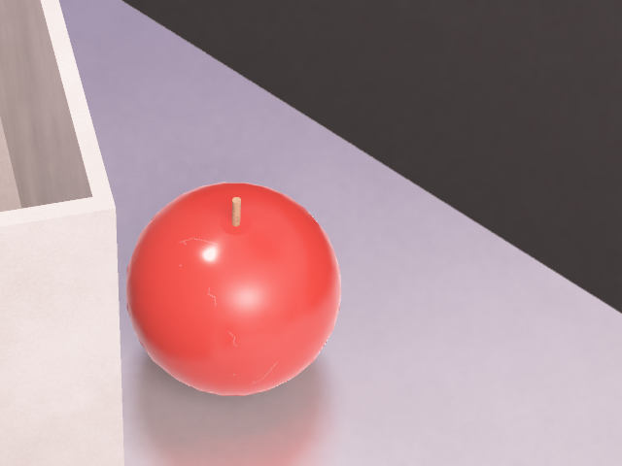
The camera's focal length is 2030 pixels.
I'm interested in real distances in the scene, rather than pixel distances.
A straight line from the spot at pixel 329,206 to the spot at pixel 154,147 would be 7 centimetres long.
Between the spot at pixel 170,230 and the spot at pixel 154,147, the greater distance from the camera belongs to the spot at pixel 154,147.
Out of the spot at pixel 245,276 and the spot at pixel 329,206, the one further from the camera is the spot at pixel 329,206.
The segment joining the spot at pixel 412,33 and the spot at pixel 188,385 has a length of 55 centimetres.
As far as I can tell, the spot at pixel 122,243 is 67 centimetres from the camera.
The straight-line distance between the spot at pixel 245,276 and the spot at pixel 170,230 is 3 centimetres.
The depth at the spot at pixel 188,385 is 63 centimetres.
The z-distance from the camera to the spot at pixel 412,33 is 115 centimetres.
